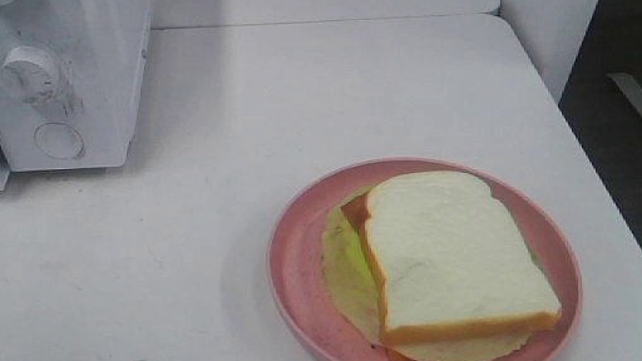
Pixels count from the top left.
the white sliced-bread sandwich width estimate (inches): 4
